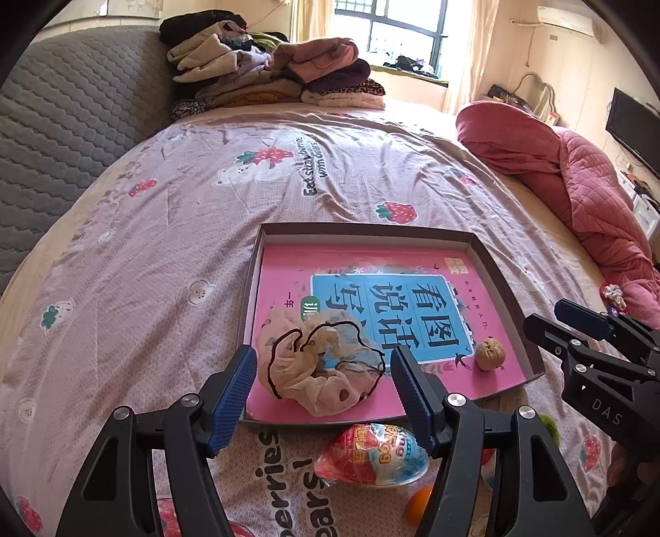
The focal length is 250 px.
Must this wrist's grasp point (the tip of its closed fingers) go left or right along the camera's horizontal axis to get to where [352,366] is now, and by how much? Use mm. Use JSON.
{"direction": "right", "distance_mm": 22}

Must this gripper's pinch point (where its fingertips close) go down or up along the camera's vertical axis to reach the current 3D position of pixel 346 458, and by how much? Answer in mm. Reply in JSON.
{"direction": "down", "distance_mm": 76}

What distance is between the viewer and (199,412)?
69 mm

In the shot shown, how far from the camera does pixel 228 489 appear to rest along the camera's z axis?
5.39 inches

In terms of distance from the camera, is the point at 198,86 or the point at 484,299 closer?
the point at 484,299

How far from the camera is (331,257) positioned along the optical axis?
0.307m

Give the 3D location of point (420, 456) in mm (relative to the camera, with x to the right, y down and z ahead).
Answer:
(63, 116, 133)

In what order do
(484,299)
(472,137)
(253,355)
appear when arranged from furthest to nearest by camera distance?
(472,137) → (484,299) → (253,355)

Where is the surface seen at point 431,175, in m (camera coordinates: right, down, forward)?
(0.230, -0.236, 0.488)

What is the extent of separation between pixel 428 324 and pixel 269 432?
0.618 feet

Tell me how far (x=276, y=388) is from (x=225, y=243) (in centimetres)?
20.6

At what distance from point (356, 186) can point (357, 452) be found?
1.322 feet

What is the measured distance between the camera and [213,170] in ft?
1.392

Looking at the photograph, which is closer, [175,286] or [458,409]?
[458,409]

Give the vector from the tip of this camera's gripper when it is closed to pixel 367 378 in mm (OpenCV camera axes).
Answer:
(34, 43, 66)

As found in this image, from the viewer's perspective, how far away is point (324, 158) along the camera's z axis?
481 mm

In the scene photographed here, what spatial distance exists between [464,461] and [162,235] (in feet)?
1.283

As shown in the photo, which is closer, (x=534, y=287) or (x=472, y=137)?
(x=534, y=287)

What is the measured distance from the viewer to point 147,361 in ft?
0.644

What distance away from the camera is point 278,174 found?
42.5 cm

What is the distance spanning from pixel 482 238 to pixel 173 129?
91.7cm

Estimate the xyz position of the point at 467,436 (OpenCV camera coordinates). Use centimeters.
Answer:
(4.2, 4.5, 5.7)

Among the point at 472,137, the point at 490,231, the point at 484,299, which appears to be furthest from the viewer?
the point at 472,137

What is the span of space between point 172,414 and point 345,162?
1.682 feet

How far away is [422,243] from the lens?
33.0 cm

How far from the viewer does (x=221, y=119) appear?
2.125 ft

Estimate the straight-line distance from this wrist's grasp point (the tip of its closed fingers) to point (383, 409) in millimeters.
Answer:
107
